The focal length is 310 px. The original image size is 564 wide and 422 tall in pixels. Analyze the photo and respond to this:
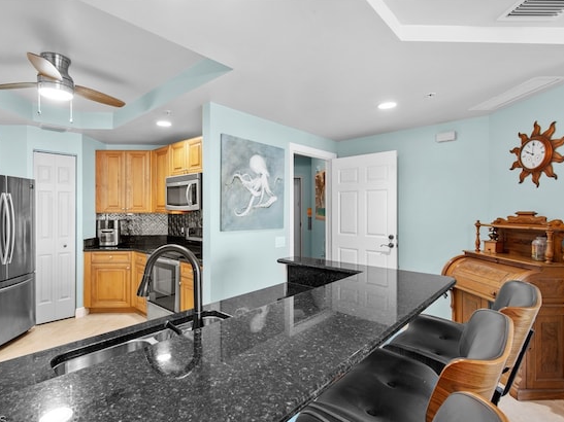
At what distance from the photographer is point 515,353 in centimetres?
116

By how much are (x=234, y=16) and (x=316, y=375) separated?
61.2 inches

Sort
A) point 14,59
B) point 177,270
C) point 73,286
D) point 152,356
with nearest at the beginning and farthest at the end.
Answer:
point 152,356, point 14,59, point 177,270, point 73,286

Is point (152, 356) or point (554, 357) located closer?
point (152, 356)

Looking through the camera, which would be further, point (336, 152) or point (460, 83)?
point (336, 152)

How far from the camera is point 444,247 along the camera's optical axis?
343 cm

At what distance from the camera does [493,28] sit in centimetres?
182

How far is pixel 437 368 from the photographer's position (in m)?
1.45

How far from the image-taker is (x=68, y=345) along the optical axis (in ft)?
3.15

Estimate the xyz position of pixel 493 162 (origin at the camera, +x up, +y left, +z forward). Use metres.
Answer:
(0.47, -2.03, 3.09)

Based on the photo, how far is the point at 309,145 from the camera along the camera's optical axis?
3.81 metres

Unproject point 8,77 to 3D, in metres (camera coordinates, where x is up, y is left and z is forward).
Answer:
(1.11, 2.28, 2.47)

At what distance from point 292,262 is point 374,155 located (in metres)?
2.24

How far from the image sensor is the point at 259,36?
5.44 ft

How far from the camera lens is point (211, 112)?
2.64 m

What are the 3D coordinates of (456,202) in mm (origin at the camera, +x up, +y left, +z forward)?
(91, -1823, 3356)

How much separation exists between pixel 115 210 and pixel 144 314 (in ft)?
4.72

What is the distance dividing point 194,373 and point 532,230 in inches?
115

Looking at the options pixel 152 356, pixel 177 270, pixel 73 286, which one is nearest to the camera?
pixel 152 356

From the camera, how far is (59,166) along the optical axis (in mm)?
3619

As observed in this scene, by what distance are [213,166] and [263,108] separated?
715 millimetres

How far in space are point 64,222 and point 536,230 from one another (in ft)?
15.6
